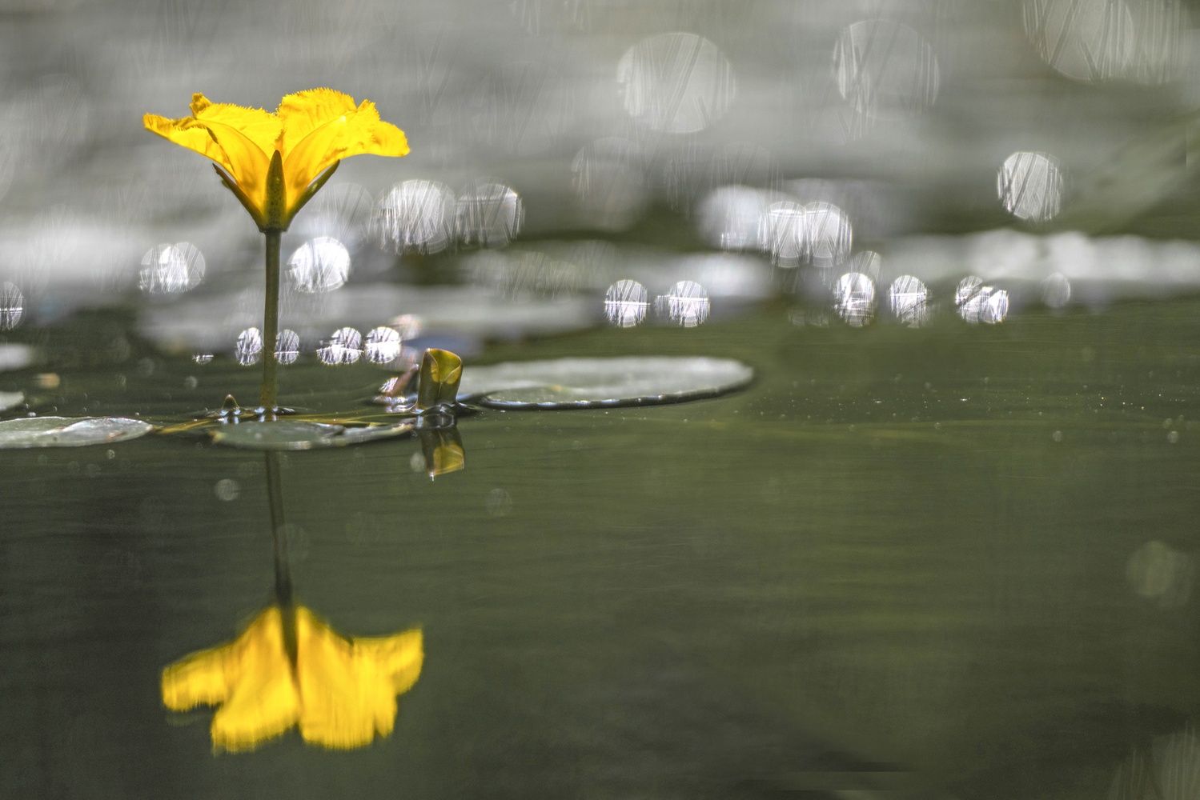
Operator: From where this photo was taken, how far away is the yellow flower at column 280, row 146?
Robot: Around 20.9 cm.
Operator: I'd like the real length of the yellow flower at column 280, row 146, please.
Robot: 3.5 cm or so.
